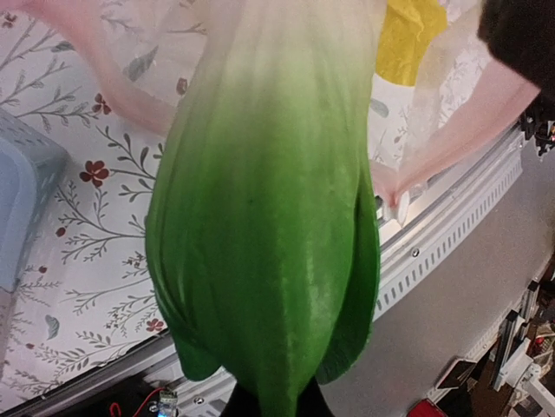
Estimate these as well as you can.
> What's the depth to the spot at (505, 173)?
~13.6 inches
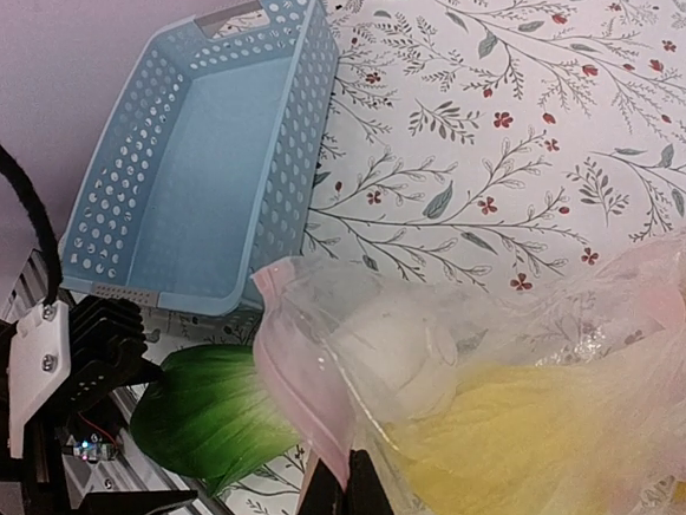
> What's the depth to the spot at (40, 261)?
~17.5 inches
